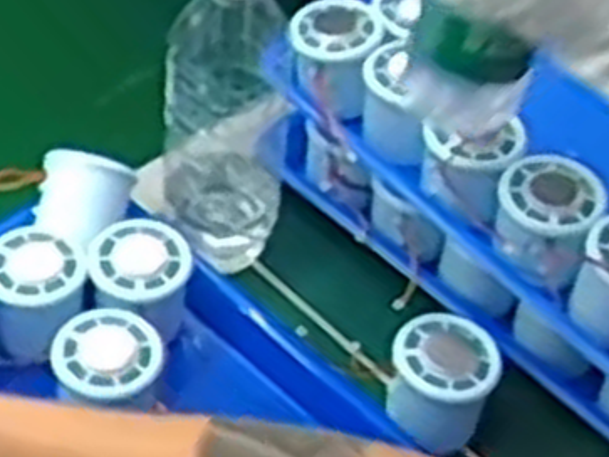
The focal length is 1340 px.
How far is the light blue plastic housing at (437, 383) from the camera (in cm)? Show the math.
Endpoints: (442, 312), (442, 455)
True size ≈ 7.8 cm
Apparent size = 455 - 312 = 143 px
Distance from the camera = focal length * true size / apparent size = 1340 * 7.8 / 143 = 73.1 cm
